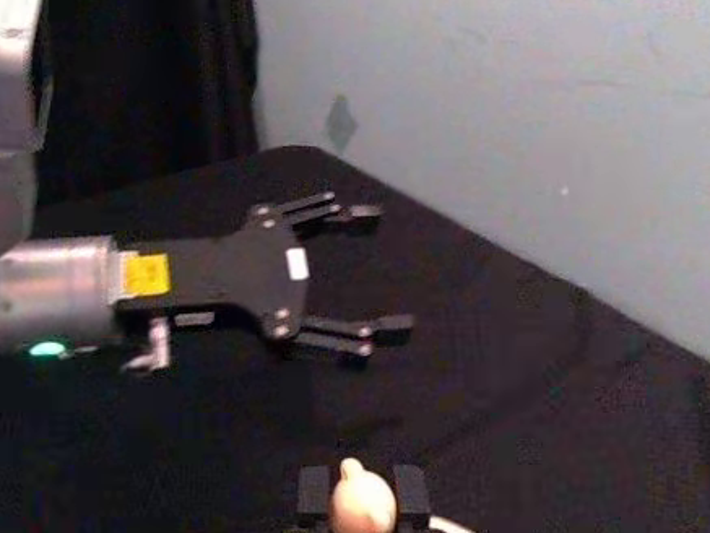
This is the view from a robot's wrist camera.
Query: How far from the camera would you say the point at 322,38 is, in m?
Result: I'd estimate 0.750 m.
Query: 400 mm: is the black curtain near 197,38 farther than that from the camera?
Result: Yes
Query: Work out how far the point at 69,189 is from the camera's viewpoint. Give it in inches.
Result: Close to 34.4 in.
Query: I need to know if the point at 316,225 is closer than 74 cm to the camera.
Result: Yes
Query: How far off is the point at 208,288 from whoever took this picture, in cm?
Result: The camera is 31.7 cm from the point at 208,288.
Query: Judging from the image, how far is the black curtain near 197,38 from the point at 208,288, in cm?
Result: Looks like 63.9 cm.
